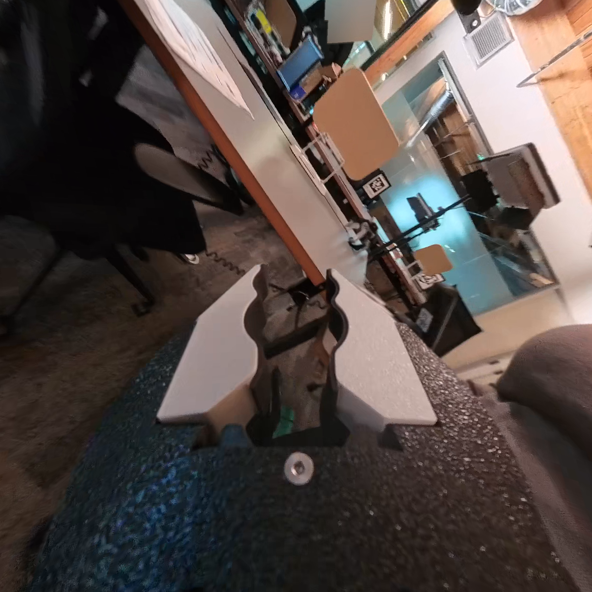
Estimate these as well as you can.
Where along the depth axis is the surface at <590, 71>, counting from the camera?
Roughly 2854 mm.

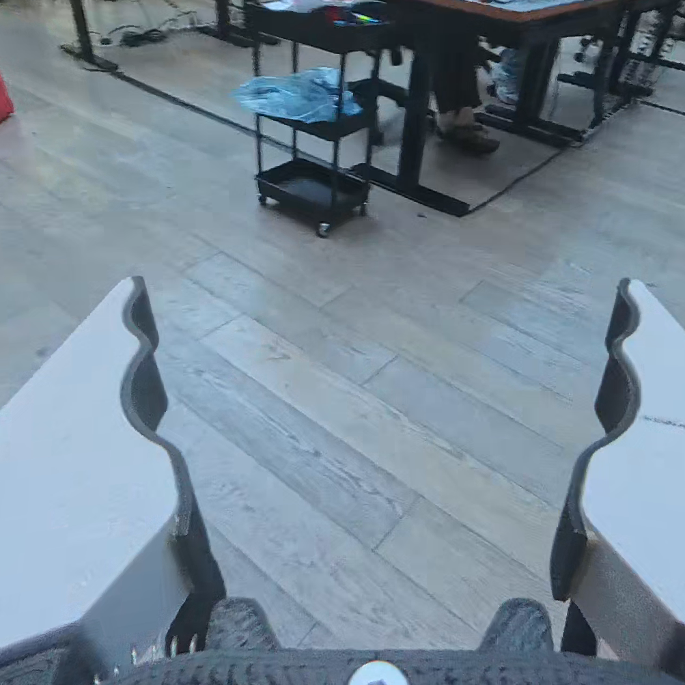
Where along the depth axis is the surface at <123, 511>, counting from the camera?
Roughly 76 mm.

